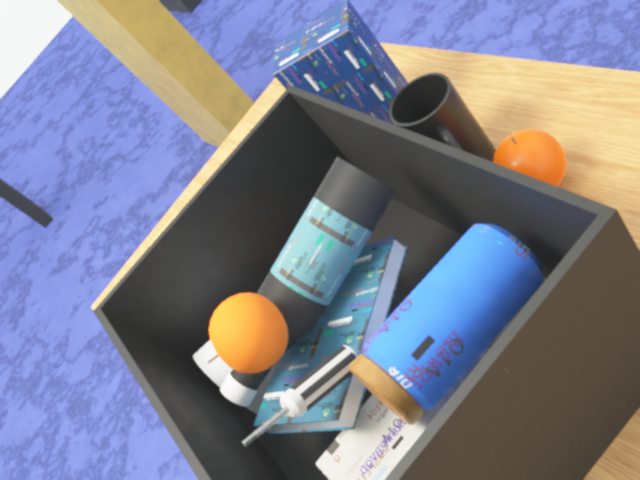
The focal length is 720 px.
farther one between the point at column 321, row 276 and the screwdriver at pixel column 311, row 388:
point at column 321, row 276
nearer the camera, the bottle at pixel column 317, row 259 or the jar at pixel column 448, row 321:
jar
distance camera to the point at column 237, row 118 (m):
2.256
